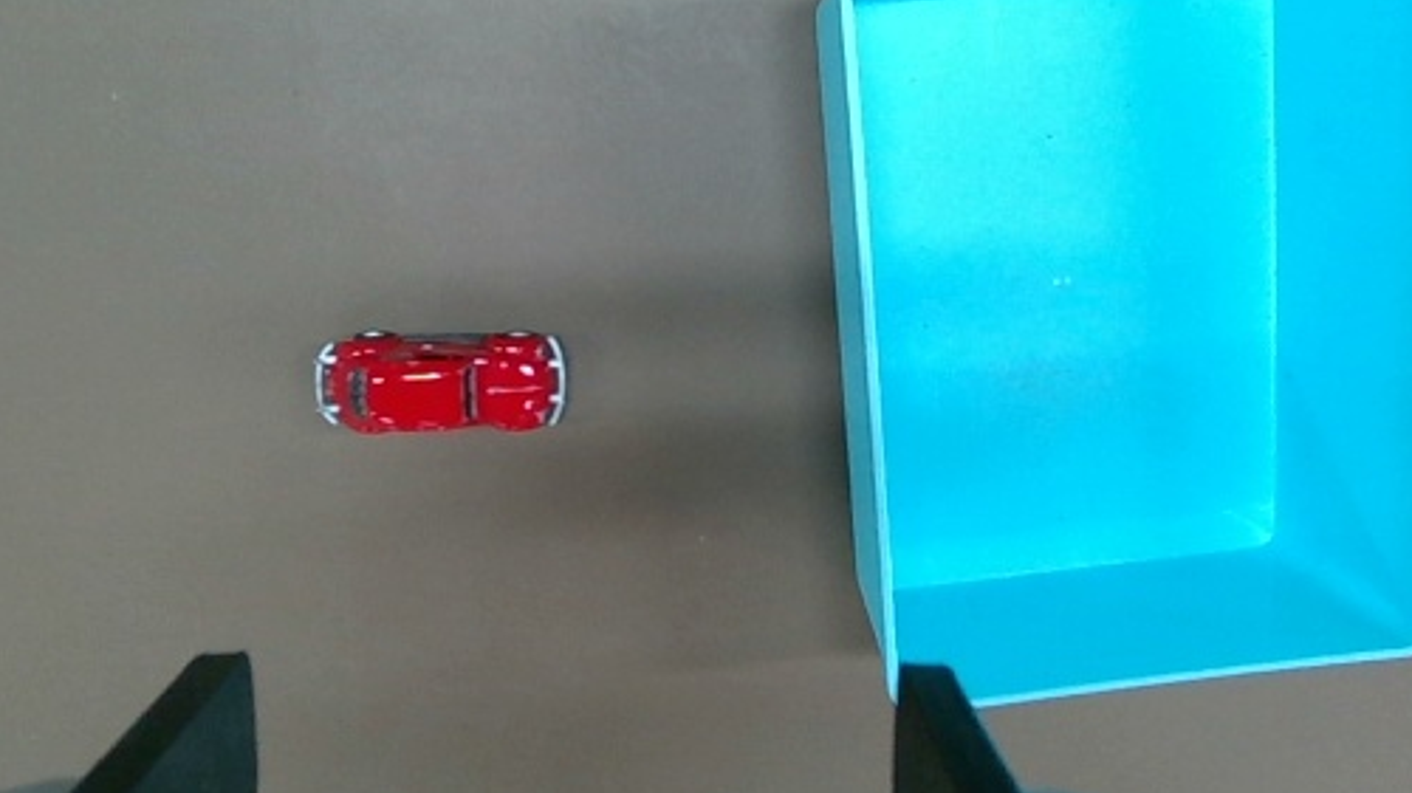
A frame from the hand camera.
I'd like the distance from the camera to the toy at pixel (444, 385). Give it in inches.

About 19.4 in.

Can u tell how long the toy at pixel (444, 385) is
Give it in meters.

About 0.114 m.

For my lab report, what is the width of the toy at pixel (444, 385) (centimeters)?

About 4.4 cm.

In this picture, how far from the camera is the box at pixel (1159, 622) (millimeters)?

About 504 mm.

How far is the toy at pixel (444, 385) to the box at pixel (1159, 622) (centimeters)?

About 34.7 cm.

